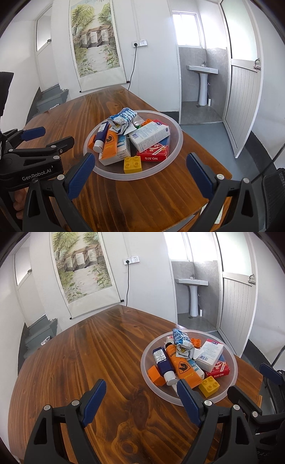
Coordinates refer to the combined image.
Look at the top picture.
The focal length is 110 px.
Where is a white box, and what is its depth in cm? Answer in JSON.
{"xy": [149, 136], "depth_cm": 20.3}
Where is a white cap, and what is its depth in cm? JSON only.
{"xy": [98, 146], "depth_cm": 20.8}
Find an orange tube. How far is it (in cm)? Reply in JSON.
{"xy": [108, 144], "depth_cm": 20.4}
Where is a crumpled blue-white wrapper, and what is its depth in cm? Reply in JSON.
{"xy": [122, 118], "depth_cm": 23.2}
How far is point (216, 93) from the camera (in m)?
1.621
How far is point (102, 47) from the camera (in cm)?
109.7
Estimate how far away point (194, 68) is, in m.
1.670
